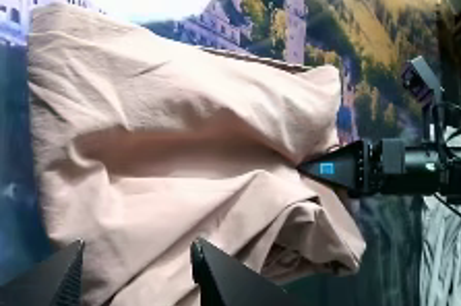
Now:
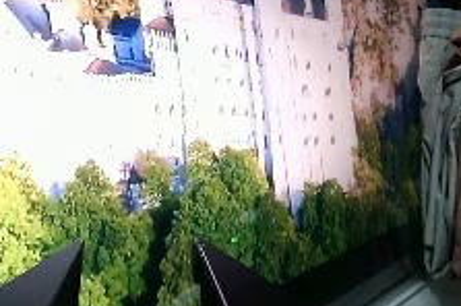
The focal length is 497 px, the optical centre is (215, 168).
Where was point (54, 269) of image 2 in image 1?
on the gripper
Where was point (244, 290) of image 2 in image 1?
on the gripper
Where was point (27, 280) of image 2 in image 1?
on the gripper
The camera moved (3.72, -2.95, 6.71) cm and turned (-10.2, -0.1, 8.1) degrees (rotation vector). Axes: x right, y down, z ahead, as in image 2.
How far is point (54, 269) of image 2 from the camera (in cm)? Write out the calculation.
In image 1: it moves with the camera, so can't triangulate
Depth by eye ≈ 13.1 cm
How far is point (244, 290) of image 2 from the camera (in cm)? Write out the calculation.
In image 1: it moves with the camera, so can't triangulate
Depth by eye ≈ 12.2 cm
